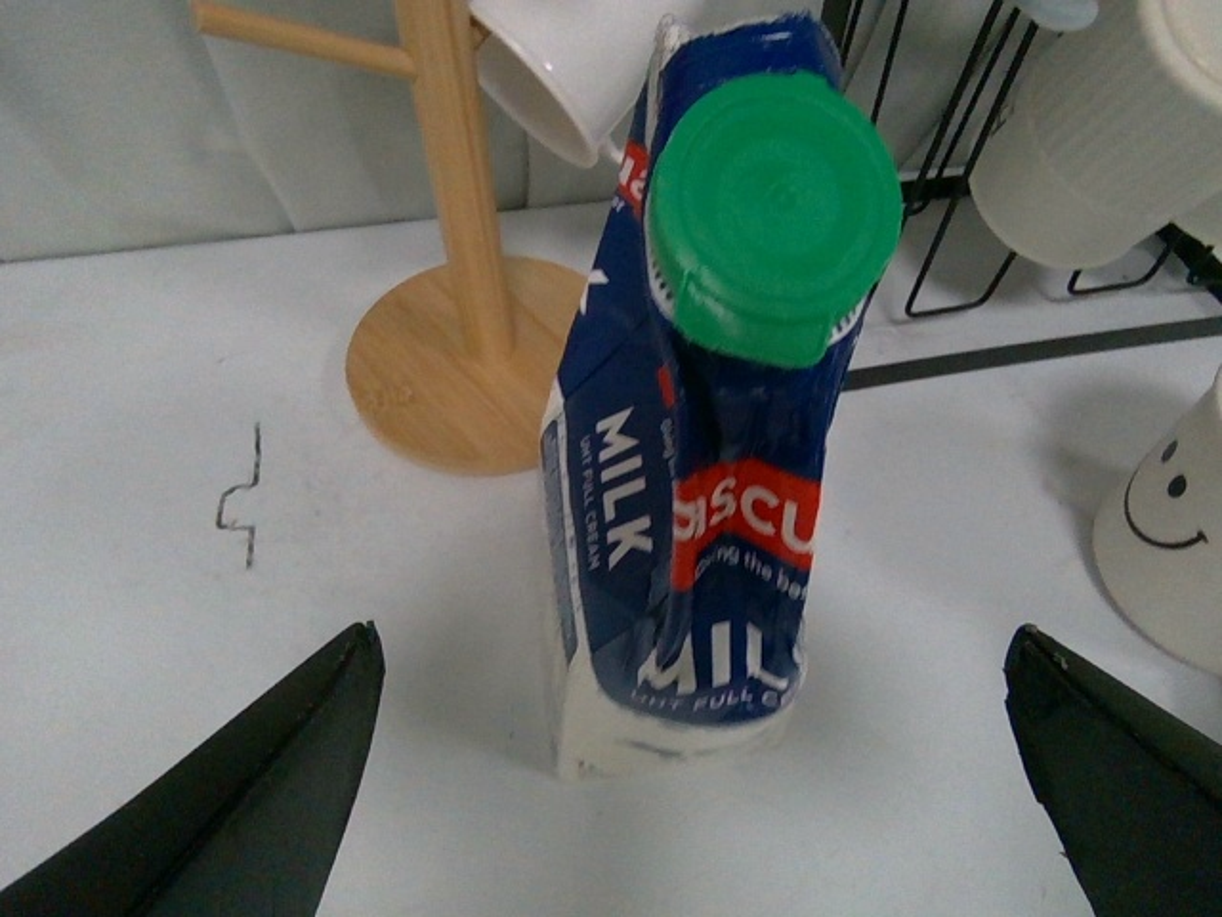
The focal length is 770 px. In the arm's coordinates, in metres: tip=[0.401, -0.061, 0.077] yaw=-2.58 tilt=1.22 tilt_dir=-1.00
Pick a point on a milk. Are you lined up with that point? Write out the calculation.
Milk: at (736, 480)
Where the gripper would land, going straight down: (628, 886)
Offset right in the picture ≈ 0.008 m
Offset up in the picture ≈ 0.021 m
Picture right, in the arm's axes = (cos(yaw), sin(yaw)) = (cos(-2.58), sin(-2.58)) = (-0.846, -0.533)
Picture up, in the arm's axes = (-sin(yaw), cos(yaw)) = (0.533, -0.846)
Move = offset right × picture right + offset up × picture up = 0.008 × (-0.846, -0.533) + 0.021 × (0.533, -0.846) = (0.004, -0.022) m
Target = tip + move = (0.401, -0.061) + (0.004, -0.022) = (0.405, -0.083) m
Length of the move = √(0.004² + (-0.022)²) = 0.022 m
Lined up (within 0.02 m)? 0.022 ≥ 0.02, so no
